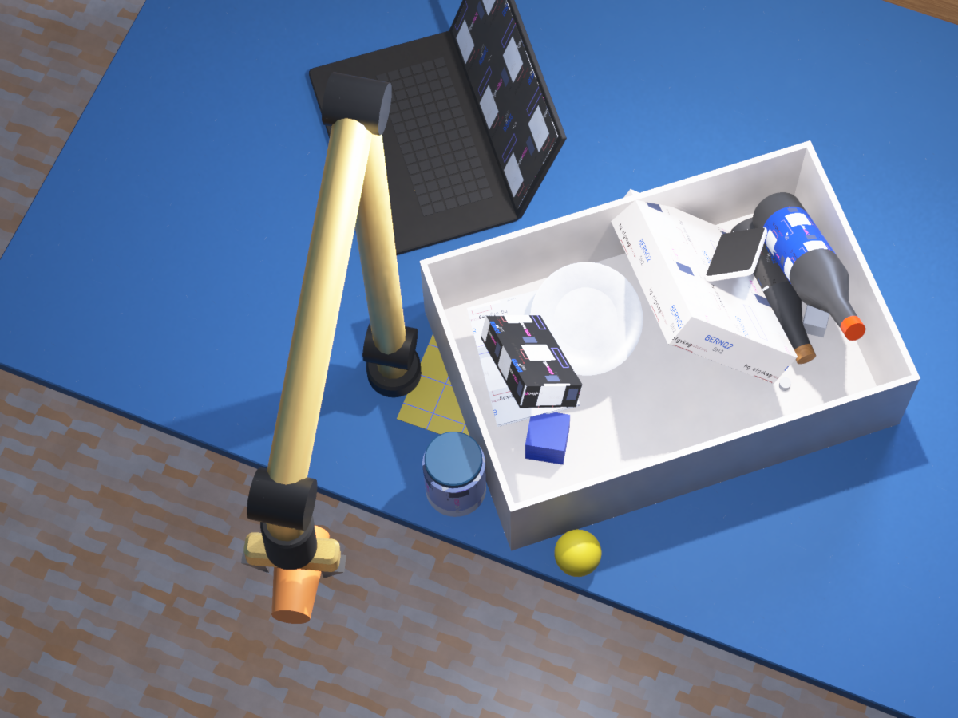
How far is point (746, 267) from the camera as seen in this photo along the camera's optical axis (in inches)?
111.88

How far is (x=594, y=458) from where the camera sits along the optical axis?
9.691 feet

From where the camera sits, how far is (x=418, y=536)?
3597mm

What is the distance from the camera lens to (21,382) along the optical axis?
12.240 feet

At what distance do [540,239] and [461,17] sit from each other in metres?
0.45

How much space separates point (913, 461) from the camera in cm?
294.6

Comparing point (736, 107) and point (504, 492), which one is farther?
point (736, 107)

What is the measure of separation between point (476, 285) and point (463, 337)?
8.3 centimetres

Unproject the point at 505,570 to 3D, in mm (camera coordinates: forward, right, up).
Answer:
(3568, 47, -372)

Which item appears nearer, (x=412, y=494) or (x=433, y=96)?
(x=412, y=494)

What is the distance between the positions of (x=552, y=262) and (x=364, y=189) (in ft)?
2.08

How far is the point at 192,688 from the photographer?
3494 mm

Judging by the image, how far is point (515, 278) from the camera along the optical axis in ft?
9.97

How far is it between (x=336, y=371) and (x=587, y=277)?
40.4 centimetres

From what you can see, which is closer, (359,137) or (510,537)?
(359,137)

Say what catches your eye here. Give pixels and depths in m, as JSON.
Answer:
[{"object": "ball", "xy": [577, 553], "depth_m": 2.831}, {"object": "plate", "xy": [591, 316], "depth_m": 2.928}]

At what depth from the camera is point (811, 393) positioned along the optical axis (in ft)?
9.80

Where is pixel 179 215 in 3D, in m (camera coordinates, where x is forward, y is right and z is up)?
(3.130, -0.462, 0.222)
